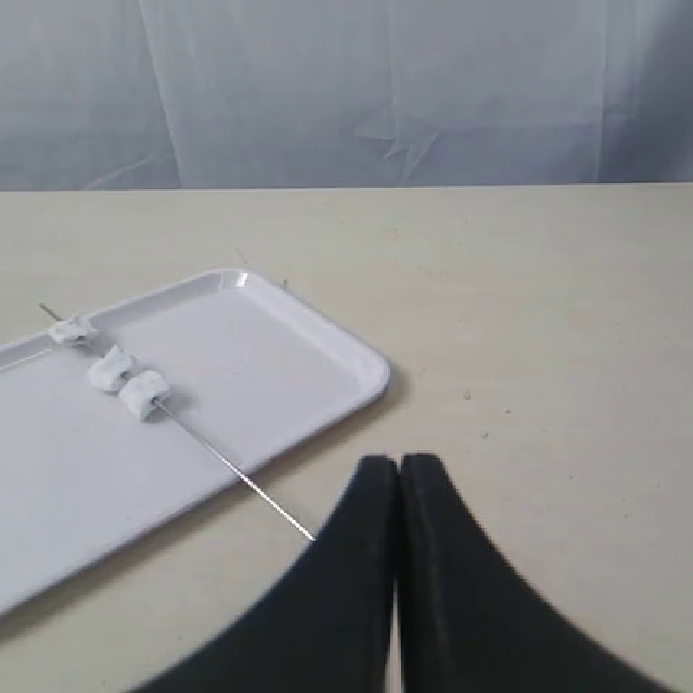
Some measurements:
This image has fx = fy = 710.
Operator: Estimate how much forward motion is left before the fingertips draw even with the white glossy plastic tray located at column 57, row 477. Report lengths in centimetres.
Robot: 21.2 cm
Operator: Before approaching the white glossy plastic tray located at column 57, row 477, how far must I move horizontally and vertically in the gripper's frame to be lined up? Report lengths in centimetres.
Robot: left 17.2 cm; down 13.0 cm
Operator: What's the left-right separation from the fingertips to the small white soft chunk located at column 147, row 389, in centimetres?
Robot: left 14.6 cm
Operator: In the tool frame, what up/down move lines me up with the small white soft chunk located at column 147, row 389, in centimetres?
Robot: down 11.4 cm
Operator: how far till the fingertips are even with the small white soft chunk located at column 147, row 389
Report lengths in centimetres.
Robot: 27.8 cm
